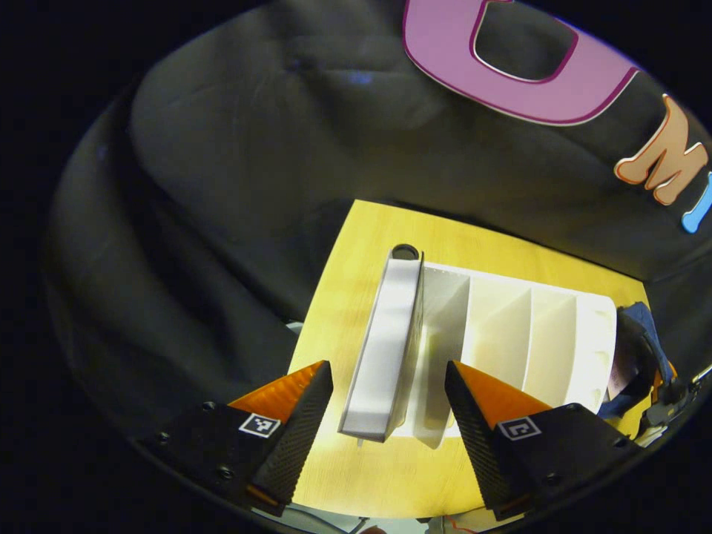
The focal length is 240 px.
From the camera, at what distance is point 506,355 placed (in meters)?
0.24

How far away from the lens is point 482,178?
371mm

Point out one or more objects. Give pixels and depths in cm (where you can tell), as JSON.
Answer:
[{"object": "schoolbag", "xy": [634, 356]}, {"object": "book", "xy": [387, 348], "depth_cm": 15.3}, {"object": "table", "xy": [363, 251], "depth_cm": 47.3}]

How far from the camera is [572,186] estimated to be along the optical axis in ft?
0.92

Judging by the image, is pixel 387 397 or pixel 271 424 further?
pixel 387 397

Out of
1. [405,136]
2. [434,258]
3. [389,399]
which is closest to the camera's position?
[389,399]

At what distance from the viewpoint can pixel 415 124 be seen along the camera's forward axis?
302 mm

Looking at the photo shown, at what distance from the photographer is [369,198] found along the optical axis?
1.767 feet

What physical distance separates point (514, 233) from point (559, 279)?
18.4 centimetres

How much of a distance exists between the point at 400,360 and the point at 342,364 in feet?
0.78

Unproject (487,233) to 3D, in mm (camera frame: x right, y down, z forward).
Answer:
(317, -96, 507)

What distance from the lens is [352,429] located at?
0.386ft

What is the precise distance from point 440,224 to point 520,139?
0.30 meters

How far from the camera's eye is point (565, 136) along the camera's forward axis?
0.653 feet

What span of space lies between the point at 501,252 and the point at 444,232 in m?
0.15

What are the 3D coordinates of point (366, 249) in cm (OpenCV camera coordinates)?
(2.0, -4.0, 47.7)

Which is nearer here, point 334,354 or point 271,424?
point 271,424

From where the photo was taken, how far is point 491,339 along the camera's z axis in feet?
0.99
